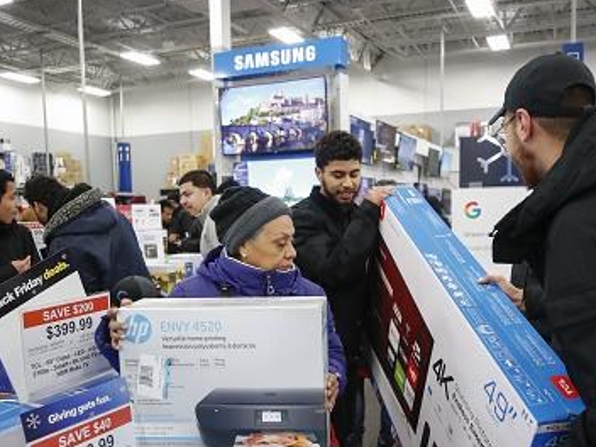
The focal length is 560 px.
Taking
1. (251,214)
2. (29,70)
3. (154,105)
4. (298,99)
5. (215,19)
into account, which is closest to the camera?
(251,214)

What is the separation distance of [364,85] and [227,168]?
1071 cm

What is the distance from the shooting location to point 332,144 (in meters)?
2.44

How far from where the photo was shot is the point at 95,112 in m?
18.1

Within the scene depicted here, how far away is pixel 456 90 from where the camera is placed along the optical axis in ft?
46.6

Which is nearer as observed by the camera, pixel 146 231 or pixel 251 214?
pixel 251 214

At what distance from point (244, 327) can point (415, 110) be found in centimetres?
1431

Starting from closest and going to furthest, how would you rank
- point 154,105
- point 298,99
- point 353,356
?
point 353,356, point 298,99, point 154,105

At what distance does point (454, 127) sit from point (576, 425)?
1374cm

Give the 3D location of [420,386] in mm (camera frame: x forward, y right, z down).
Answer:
(1690, 369, 488)

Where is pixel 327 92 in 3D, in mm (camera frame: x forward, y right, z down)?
(4705, 253, -1113)

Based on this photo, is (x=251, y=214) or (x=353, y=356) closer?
(x=251, y=214)

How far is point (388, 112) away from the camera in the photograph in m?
15.1

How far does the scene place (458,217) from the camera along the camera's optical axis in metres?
4.41

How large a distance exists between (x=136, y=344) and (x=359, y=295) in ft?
3.93

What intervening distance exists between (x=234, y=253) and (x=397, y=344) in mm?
628

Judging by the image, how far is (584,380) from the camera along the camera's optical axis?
3.40 ft

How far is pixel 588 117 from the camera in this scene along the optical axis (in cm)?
118

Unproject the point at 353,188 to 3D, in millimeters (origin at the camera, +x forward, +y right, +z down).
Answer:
(2464, 244, -154)

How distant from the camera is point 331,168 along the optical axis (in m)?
2.45

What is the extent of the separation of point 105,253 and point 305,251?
1000 millimetres

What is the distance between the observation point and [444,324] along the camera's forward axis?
1.53 metres

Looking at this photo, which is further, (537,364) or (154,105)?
(154,105)
